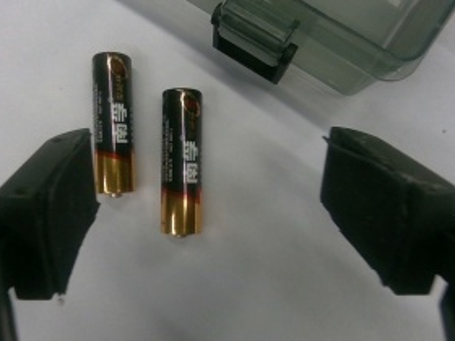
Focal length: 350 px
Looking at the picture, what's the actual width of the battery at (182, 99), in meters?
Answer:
Close to 0.013 meters.
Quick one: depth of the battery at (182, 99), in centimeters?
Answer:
That's 11.7 centimeters.
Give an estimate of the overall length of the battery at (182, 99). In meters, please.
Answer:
Best guess, 0.049 meters.
